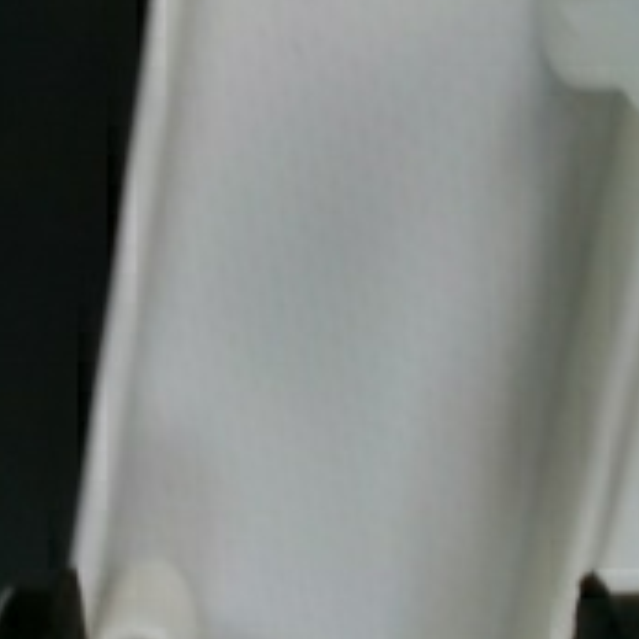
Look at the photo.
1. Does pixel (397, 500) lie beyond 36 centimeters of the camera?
No.
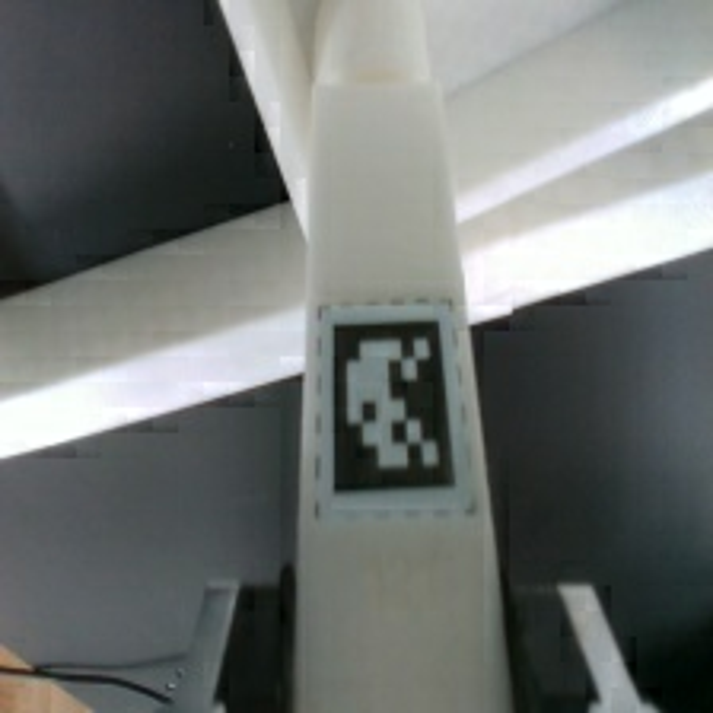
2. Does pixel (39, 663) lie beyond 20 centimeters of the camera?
Yes.
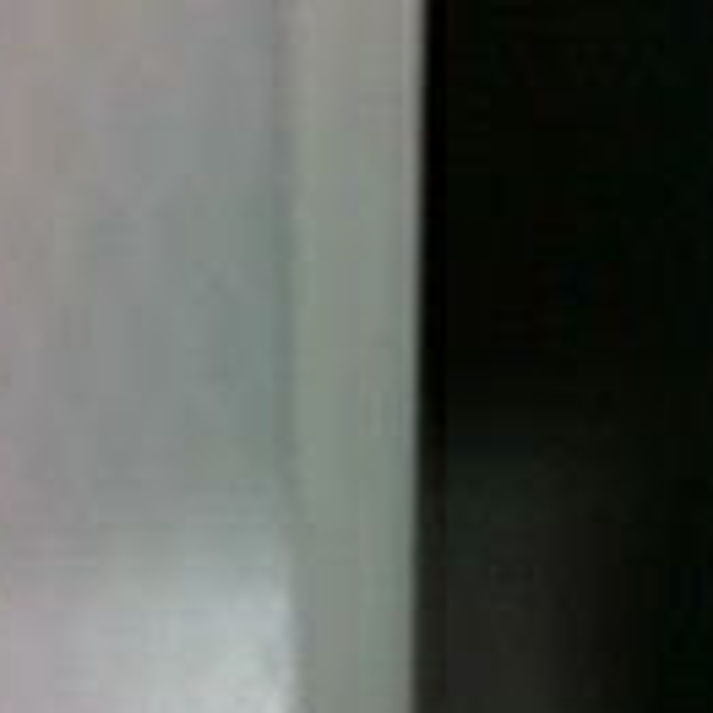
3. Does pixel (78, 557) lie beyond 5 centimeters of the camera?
Yes.
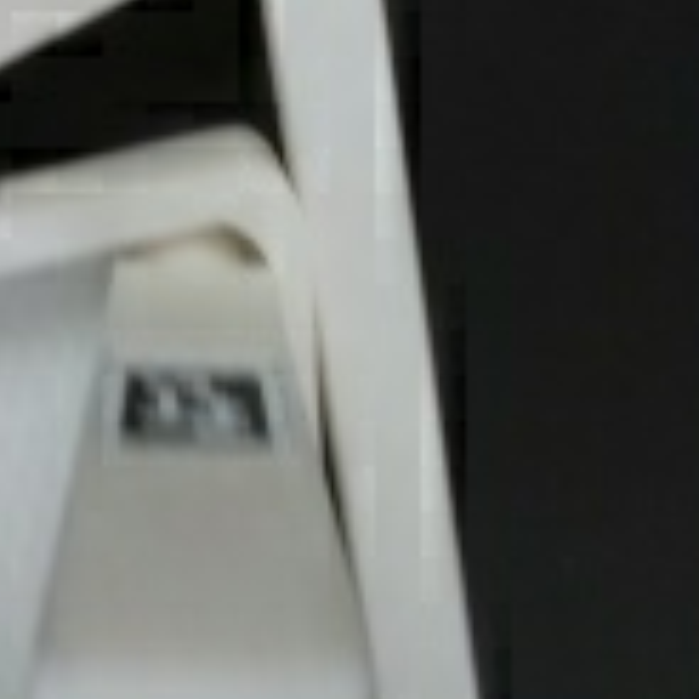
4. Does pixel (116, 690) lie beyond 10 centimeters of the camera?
No.
